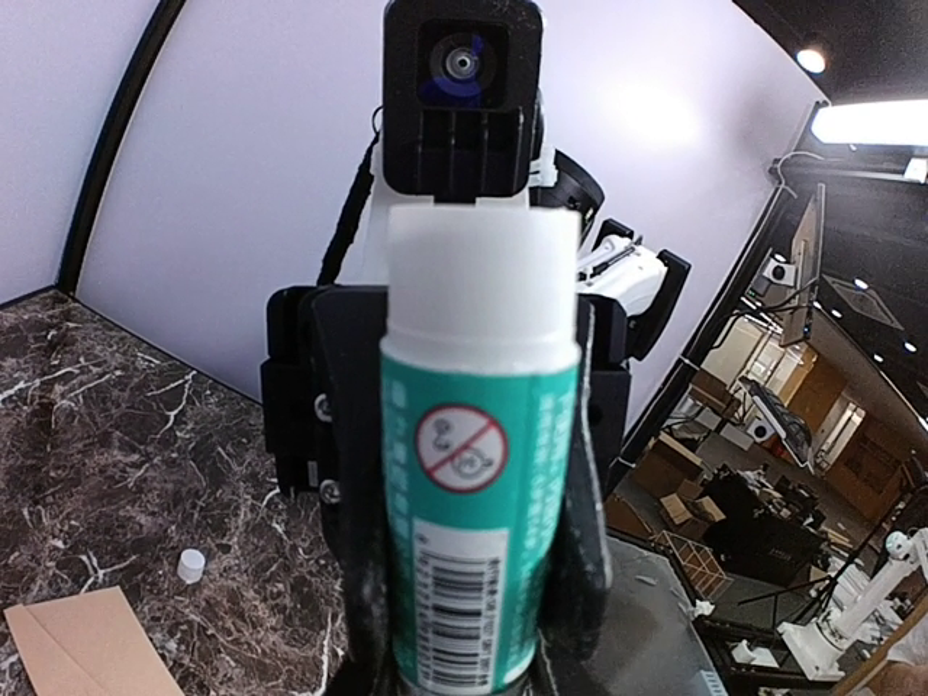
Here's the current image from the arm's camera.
When packing items in order from the camera's right side to its left side, would the gripper be packed before the envelope? yes
Suppose a radar at the camera lens pinged once. Would the echo off the envelope arrive before the echo off the white cap at (192, 564)? yes
To slide the envelope away from the centre of the photo, which side of it should I push, left or right? right
